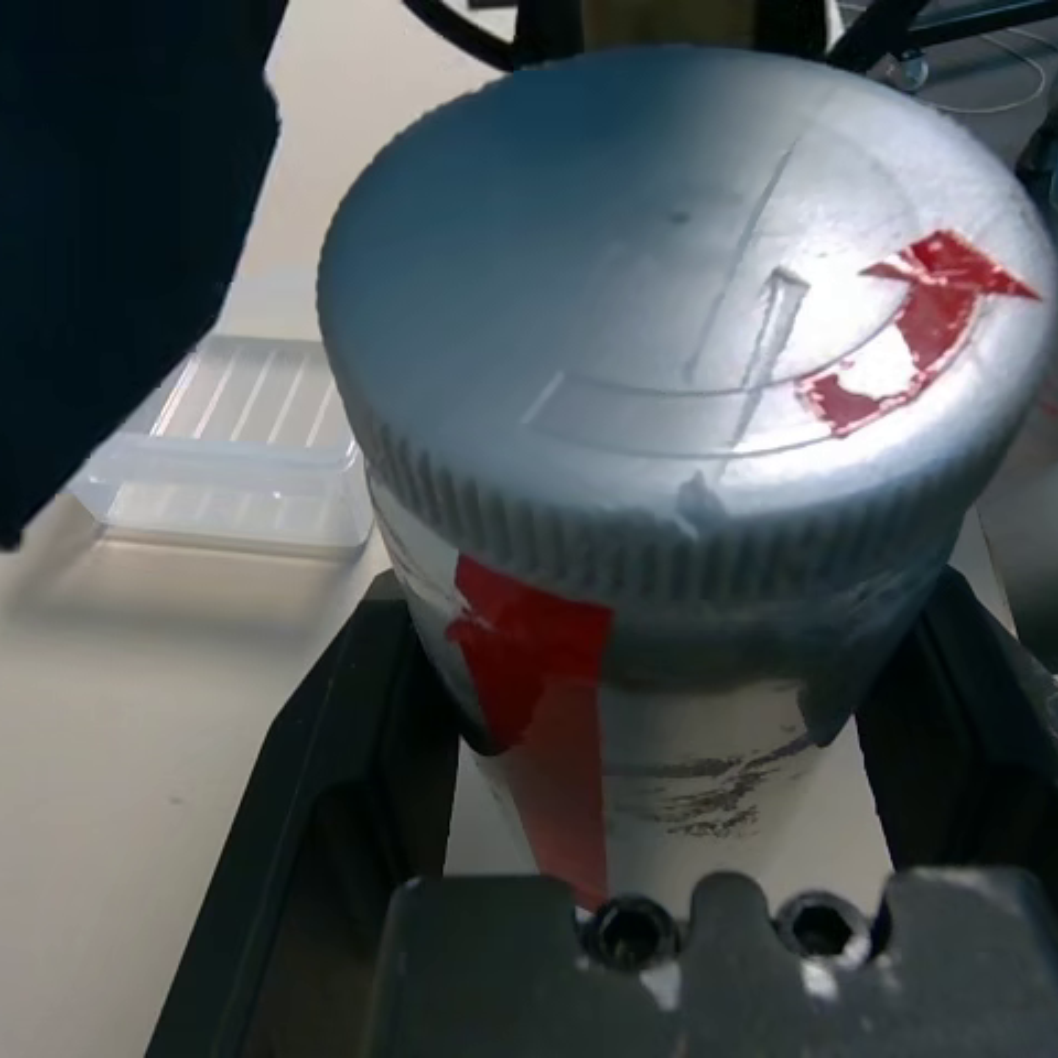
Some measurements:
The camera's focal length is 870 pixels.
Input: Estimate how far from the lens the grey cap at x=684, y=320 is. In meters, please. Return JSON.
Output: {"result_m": 0.064}
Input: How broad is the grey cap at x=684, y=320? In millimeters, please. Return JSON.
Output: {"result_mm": 54}
